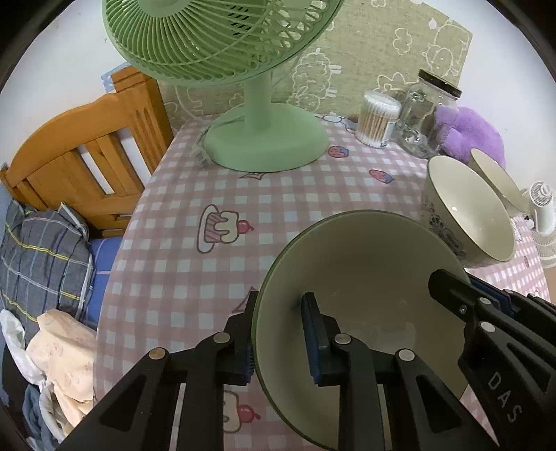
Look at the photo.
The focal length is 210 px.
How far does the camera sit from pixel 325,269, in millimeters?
120 mm or so.

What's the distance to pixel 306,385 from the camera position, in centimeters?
It's 9.6 cm away.

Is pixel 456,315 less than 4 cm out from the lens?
No

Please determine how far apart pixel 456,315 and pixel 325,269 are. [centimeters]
Close to 8.6 cm.

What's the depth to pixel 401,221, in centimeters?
Around 11.0 cm.

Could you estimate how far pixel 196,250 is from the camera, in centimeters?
Somewhere near 17.9 cm.

